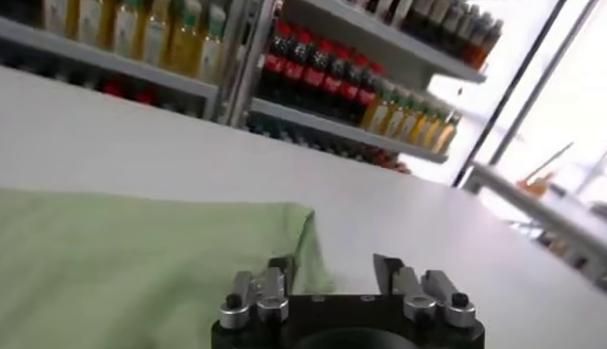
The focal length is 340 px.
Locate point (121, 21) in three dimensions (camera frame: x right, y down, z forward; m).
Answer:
(-0.470, -0.396, 0.900)

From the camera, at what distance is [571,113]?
7.988ft

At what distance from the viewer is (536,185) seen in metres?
1.18

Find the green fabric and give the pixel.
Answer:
[140,266]

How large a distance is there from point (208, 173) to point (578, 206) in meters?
1.51

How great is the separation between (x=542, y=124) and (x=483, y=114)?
0.58 metres

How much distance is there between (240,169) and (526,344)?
386 mm

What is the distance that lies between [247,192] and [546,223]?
1.03m

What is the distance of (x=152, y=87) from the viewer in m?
1.16

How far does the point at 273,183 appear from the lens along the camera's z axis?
0.45 metres

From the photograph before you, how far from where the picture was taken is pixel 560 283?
534mm

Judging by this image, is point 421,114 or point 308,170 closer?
point 308,170

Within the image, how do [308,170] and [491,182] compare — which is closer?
[308,170]

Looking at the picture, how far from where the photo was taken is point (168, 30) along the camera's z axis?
3.120ft

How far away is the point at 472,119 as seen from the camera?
223.9 cm

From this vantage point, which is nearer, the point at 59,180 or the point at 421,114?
the point at 59,180

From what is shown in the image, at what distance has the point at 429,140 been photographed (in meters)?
1.39

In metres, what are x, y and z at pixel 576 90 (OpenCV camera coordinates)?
(1.965, -0.604, 2.349)
